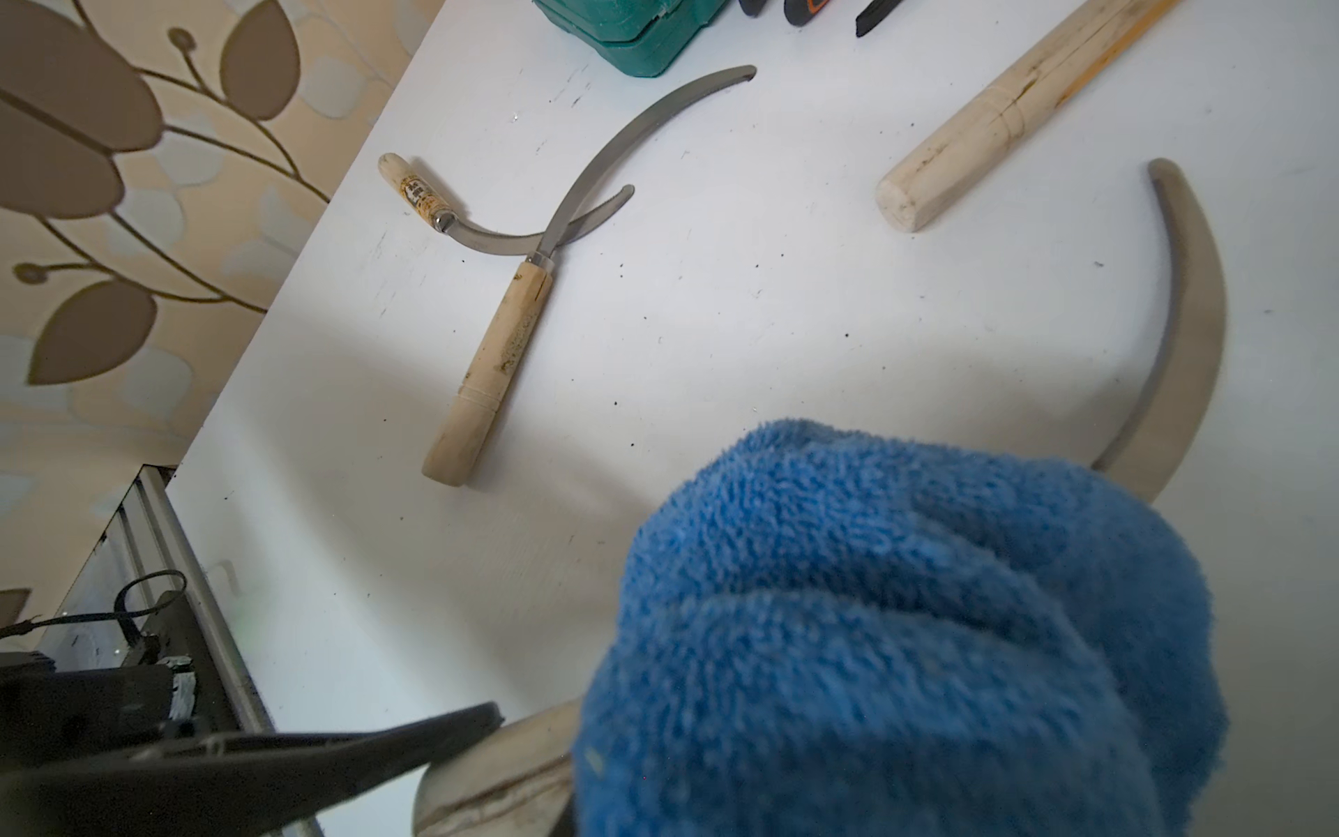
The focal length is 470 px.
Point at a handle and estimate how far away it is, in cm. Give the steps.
Position in the image: (476, 405)
Opposite edges: (440, 482), (542, 267)
Span in the image = sqrt((542 - 440)^2 + (482 - 267)^2) = 238 px
Actual span ≈ 12.9 cm
Distance = focal length * actual span / span in the image = 470 * 12.9 / 238 = 25.5 cm
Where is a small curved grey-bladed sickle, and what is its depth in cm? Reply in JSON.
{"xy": [1141, 457], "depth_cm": 13.7}
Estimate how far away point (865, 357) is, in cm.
19.0
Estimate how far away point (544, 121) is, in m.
0.36
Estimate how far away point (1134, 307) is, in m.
0.15
